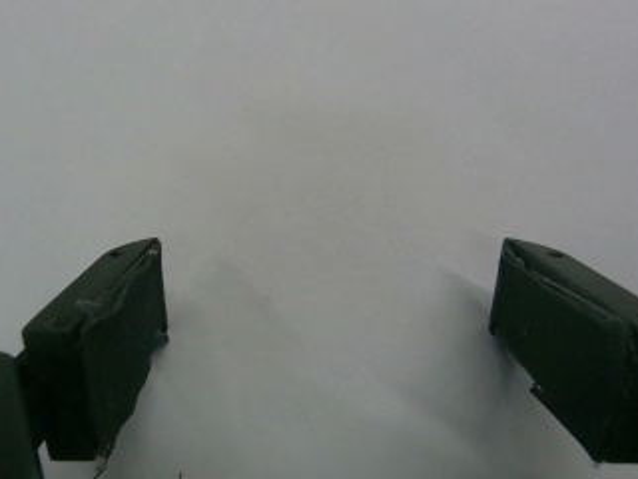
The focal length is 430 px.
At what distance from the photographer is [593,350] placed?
0.241 ft

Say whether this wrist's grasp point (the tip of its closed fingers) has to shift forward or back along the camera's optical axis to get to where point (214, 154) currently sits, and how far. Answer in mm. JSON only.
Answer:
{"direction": "forward", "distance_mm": 33}

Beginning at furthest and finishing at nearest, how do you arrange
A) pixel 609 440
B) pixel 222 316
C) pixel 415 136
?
1. pixel 415 136
2. pixel 222 316
3. pixel 609 440

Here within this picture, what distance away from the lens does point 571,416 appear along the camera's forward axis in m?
0.079

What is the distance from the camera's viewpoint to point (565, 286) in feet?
0.267

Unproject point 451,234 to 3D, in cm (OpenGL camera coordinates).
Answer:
(4.2, 0.2, -14.1)

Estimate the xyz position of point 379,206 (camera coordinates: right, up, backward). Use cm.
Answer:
(2.0, 1.1, -14.3)

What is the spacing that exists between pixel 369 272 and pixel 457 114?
0.247ft

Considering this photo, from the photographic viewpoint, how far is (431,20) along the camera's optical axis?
0.191m

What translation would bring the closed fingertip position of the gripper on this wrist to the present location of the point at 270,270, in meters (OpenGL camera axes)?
(-0.016, -0.003, -0.016)

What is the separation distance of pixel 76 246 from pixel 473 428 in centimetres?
12.3

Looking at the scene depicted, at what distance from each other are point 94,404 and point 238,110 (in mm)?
117

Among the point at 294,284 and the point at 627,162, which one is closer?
the point at 294,284

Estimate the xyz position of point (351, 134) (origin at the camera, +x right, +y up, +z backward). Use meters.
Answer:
(0.012, 0.037, -0.156)

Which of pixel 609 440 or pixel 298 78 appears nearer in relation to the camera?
pixel 609 440

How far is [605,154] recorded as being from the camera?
16.3 cm

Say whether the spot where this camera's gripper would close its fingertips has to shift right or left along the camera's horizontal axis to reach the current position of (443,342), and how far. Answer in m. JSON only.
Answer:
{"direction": "right", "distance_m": 0.033}

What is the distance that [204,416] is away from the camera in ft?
0.356

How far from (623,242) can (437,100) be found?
7.9 centimetres

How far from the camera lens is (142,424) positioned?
0.106m

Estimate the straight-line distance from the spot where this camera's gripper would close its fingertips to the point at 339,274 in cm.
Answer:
1.8

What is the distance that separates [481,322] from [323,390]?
0.050 meters

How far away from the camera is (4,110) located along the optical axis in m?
0.146

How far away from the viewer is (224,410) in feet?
0.359

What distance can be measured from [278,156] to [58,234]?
2.89 inches

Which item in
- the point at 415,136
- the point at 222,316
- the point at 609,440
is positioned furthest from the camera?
the point at 415,136
